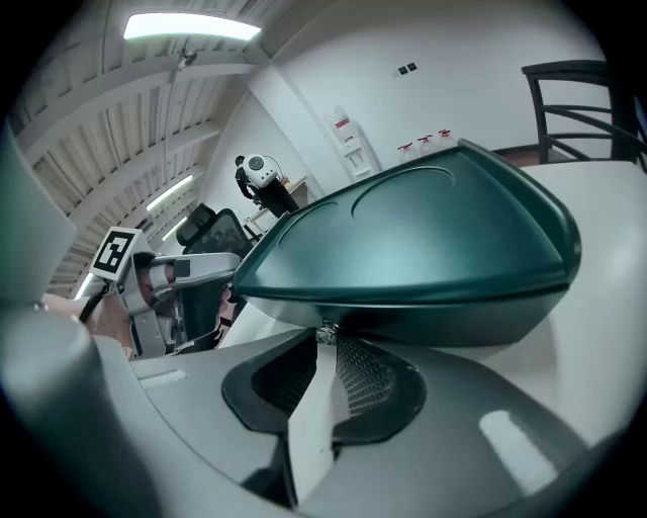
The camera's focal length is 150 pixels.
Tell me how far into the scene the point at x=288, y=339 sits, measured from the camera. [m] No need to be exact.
0.1 m
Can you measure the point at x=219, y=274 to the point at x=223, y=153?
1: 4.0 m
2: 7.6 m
1
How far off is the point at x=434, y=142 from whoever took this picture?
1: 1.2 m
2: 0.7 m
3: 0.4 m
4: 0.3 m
1
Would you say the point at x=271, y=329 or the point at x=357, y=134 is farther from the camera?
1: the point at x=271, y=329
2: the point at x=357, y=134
2
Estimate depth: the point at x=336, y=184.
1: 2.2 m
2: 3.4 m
1
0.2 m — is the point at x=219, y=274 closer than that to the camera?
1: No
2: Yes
2
